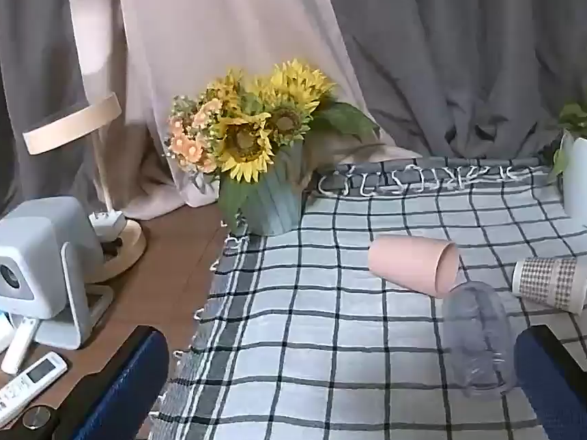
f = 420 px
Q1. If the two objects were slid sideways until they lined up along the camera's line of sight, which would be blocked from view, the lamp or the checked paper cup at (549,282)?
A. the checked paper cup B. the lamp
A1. B. the lamp

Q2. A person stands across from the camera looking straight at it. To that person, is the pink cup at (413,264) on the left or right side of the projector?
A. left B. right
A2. A. left

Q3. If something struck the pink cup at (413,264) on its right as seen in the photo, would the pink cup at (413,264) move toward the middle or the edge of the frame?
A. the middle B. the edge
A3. A. the middle

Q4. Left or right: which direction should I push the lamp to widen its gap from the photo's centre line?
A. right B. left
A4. B. left

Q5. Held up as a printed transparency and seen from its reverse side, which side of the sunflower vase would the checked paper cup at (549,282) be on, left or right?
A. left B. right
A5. A. left

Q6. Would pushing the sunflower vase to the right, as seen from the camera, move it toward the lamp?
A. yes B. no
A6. B. no

